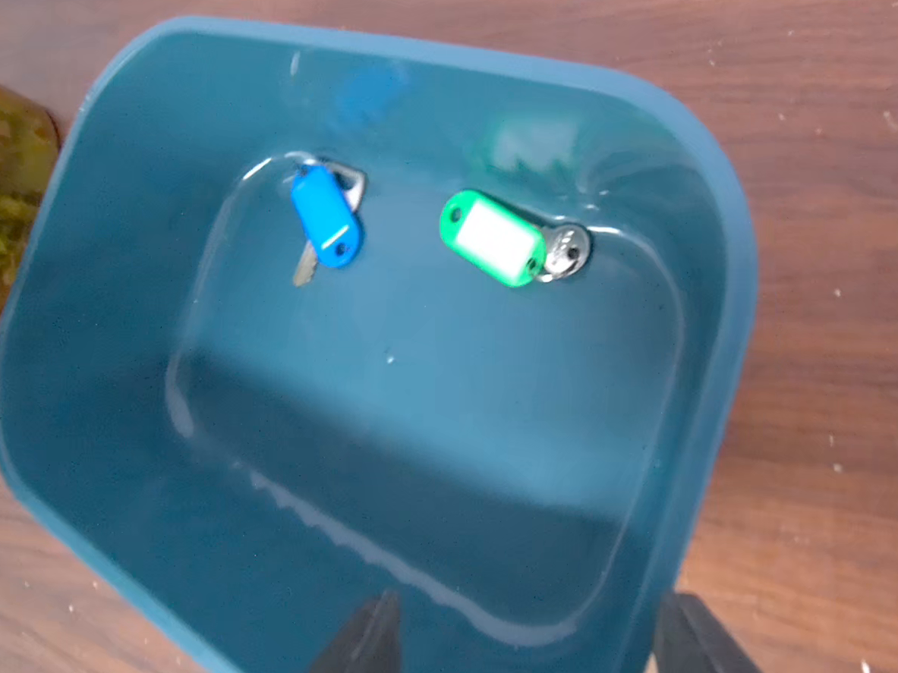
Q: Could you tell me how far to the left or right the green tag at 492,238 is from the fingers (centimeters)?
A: left: 0.5 cm
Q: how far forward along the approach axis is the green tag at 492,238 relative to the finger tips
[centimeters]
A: 11.7 cm
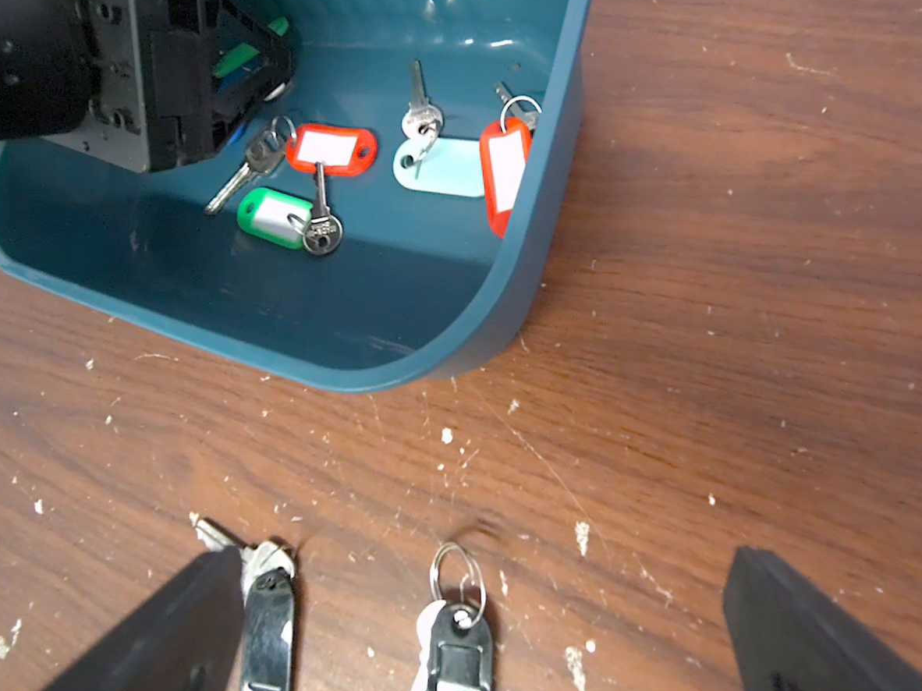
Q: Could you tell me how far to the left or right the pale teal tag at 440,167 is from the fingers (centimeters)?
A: left: 1.0 cm
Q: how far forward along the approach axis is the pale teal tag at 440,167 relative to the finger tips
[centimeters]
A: 16.6 cm
